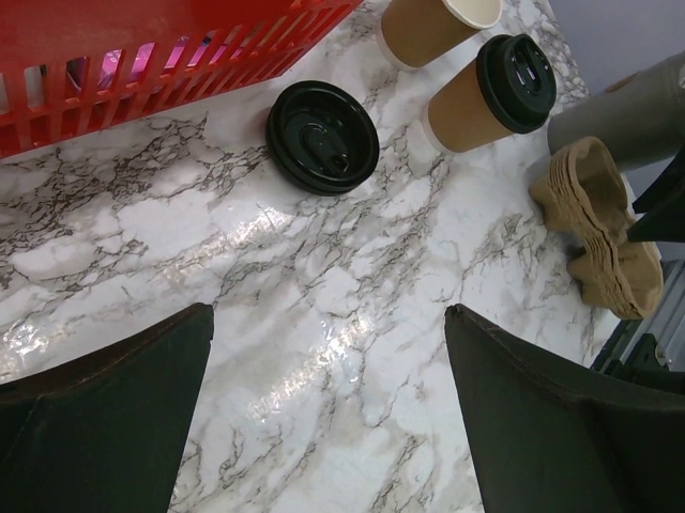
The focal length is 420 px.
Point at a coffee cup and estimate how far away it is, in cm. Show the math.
Position in the image: (503, 95)
Endpoints: (461, 70), (523, 132)
Span in the image = √((523 − 461)² + (132 − 70)²) = 88 px
Actual span ≈ 7.7 cm
Depth = focal length × actual span / span in the image = 420 × 7.7 / 88 = 36.8 cm
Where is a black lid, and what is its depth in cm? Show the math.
Position in the image: (322, 138)
Endpoints: (279, 97), (363, 181)
Span in the image = √((363 − 279)² + (181 − 97)²) = 119 px
Actual span ≈ 8.7 cm
Depth = focal length × actual span / span in the image = 420 × 8.7 / 119 = 30.7 cm
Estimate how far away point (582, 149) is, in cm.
46.8
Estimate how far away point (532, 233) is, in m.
0.495
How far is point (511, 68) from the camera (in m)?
0.341
